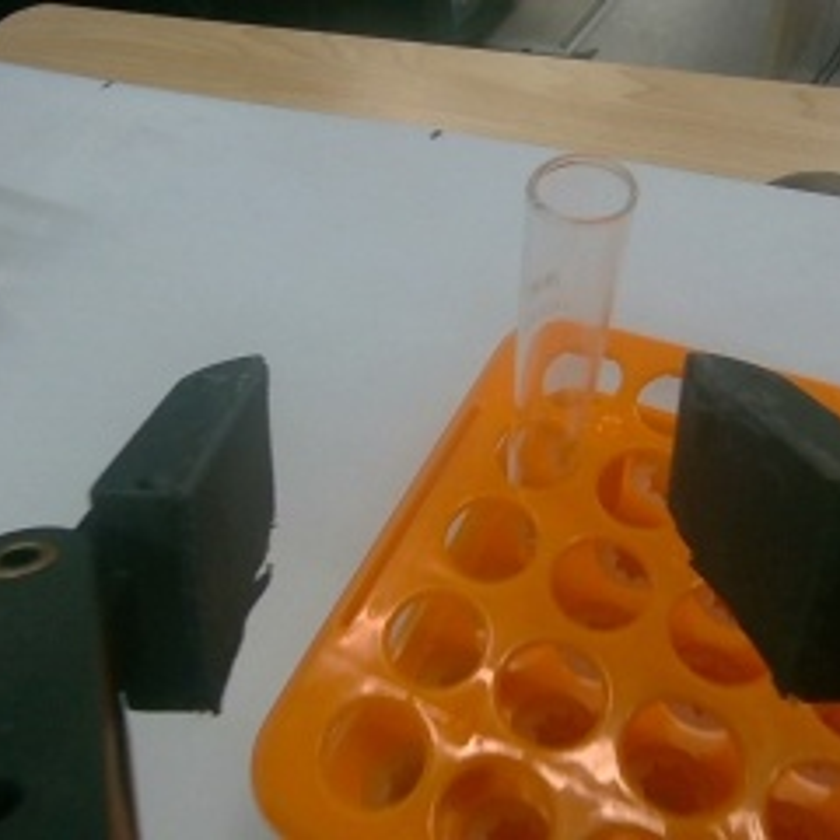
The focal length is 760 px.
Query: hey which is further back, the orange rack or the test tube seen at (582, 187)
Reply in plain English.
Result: Of the orange rack and the test tube seen at (582, 187), the more distant from the viewpoint is the orange rack.
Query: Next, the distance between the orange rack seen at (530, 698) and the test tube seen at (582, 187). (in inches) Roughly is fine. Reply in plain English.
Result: distance from the orange rack seen at (530, 698) to the test tube seen at (582, 187) is roughly 3 inches
